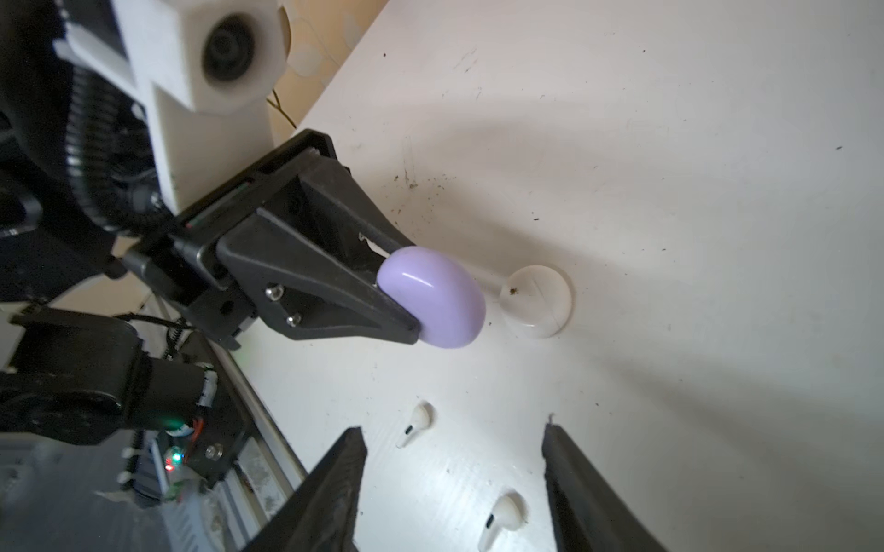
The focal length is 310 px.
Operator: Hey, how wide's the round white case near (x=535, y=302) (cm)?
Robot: 5.0 cm
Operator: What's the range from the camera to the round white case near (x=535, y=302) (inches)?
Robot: 8.8 in
